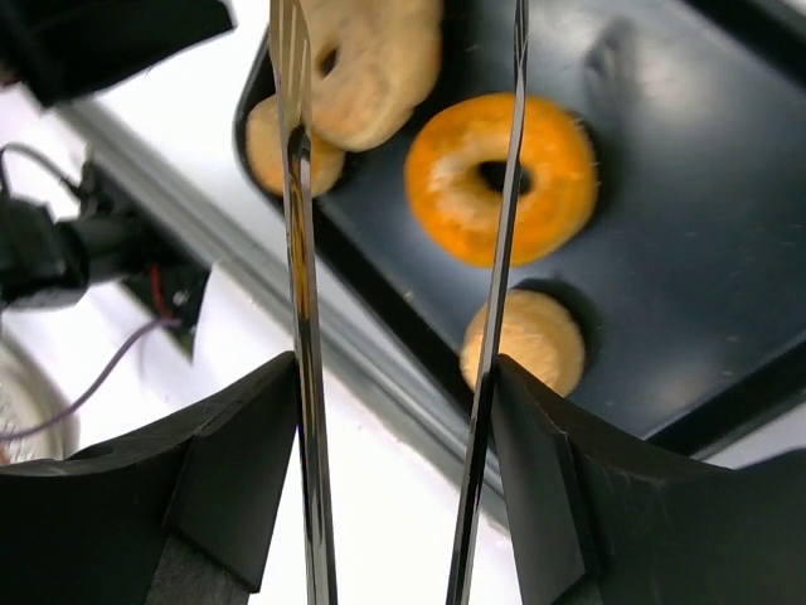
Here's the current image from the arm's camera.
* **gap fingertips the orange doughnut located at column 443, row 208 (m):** 0.125
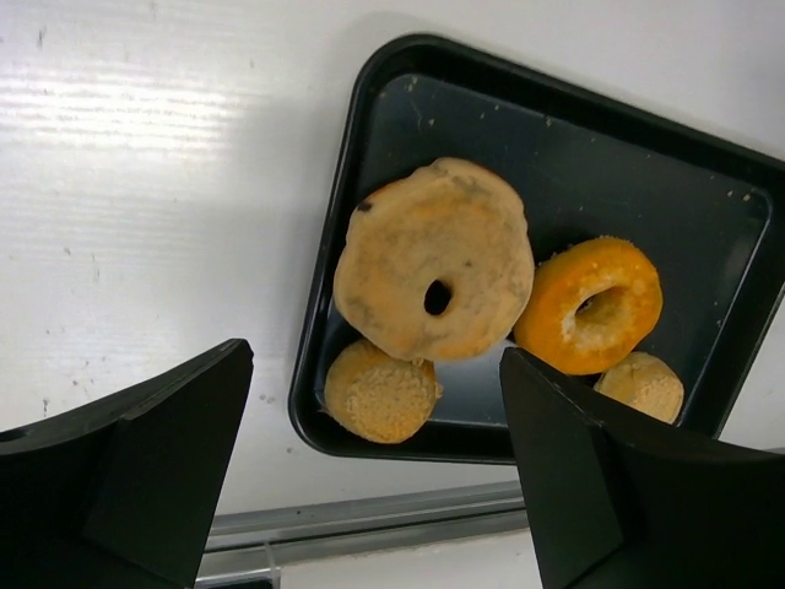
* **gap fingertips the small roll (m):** 0.125
